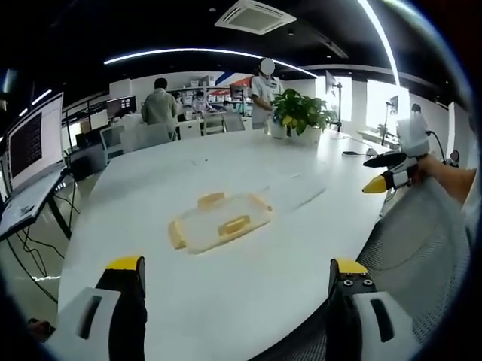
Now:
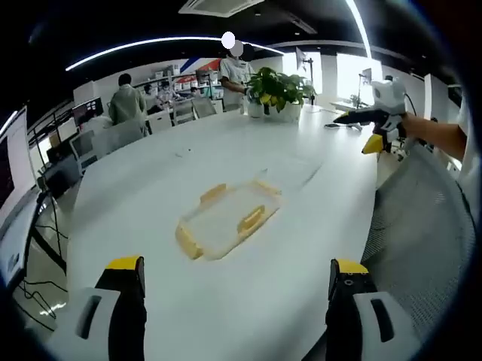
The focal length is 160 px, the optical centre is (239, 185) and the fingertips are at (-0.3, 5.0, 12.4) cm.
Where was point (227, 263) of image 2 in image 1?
[203, 258]
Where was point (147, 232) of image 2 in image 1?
[146, 221]
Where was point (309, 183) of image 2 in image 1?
[306, 205]
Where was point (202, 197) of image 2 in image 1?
[199, 200]
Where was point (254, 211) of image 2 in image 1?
[238, 219]
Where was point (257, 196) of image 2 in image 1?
[250, 208]
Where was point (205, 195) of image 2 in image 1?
[202, 199]
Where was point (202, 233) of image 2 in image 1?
[191, 230]
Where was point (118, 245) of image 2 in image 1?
[119, 228]
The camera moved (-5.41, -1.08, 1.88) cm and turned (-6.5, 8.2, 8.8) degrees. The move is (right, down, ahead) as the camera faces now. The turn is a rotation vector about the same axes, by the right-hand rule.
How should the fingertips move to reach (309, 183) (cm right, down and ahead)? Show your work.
Match in image 1: (306, 205)
Lens distortion: small
Corrected for the turn = (306, 205) rotated by (6.5, -8.2, -8.8) degrees = (281, 178)
Shift in x = 281 − 309 = -28 px
Pixels from centre = 281 − 239 = 42 px
Depth = (focal length × move right − pixels from centre × move ahead) / shift = (160 × (-5.41) − 42 × 1.88) / (-28) = (-865.6 − 78.96) / (-28) = -944.56 / (-28) = 33.7 cm
Right of the camera ≈ 15.8 cm
Down from the camera ≈ -0.4 cm
Offset = (right, down, depth) − fingertips = (15.8, -0.4, 33.7) − (-0.3, 5.0, 12.4) = (16.1, -5.4, 21.3) cm
Between the fingers? no
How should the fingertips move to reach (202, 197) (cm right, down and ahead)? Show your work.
Match in image 1: (199, 200)
Lens distortion: small
Corrected for the turn = (199, 200) rotated by (6.5, -8.2, -8.8) degrees = (176, 190)
Shift in x = 176 − 202 = -26 px
Pixels from centre = 176 − 239 = -63 px
Depth = (focal length × move right − pixels from centre × move ahead) / shift = (160 × (-5.41) − (-63) × 1.88) / (-26) = (-865.6 − (-118.44)) / (-26) = -747.16 / (-26) = 28.7 cm
Right of the camera = (x − centre x) × depth / focal length = (202 − 239) × 28.7 / 160 = -6.6 cm
Down from the camera = (y − centre y) × depth / focal length = (197 − 185) × 28.7 / 160 = 2.2 cm
Offset = (right, down, depth) − fingertips = (-6.6, 2.2, 28.7) − (-0.3, 5.0, 12.4) = (-6.3, -2.8, 16.3) cm
Between the fingers? no
